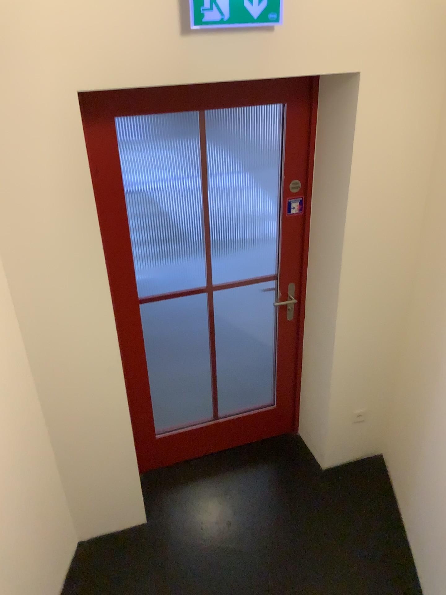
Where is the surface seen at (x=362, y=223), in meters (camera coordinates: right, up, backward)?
(0.62, 0.30, -2.18)

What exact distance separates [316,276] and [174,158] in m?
1.78

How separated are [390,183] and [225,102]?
2.55 ft

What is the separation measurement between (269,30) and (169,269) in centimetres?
281

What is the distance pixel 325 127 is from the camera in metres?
2.15

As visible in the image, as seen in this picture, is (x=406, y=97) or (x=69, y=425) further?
(x=69, y=425)

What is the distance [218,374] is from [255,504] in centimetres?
115

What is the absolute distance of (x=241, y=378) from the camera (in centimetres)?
365

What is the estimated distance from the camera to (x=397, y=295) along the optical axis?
2.44 meters

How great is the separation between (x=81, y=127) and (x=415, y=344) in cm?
175

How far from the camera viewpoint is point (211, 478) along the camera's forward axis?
2842 mm

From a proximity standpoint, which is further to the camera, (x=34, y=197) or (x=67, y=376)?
(x=67, y=376)

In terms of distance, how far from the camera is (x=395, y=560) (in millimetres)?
2389

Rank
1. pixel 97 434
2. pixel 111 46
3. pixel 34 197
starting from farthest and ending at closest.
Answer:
pixel 97 434 > pixel 34 197 > pixel 111 46

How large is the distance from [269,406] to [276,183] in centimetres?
140

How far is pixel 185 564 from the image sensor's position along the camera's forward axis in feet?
7.82

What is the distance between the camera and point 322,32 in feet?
5.76

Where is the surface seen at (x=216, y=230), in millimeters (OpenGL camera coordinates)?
(-48, 489, -3990)

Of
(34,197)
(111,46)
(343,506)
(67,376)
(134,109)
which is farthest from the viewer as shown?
(343,506)

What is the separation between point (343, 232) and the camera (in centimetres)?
219

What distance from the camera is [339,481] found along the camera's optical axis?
281 centimetres

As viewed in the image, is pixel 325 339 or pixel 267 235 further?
pixel 267 235

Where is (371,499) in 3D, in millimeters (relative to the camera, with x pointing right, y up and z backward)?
(809, -1127, -2686)
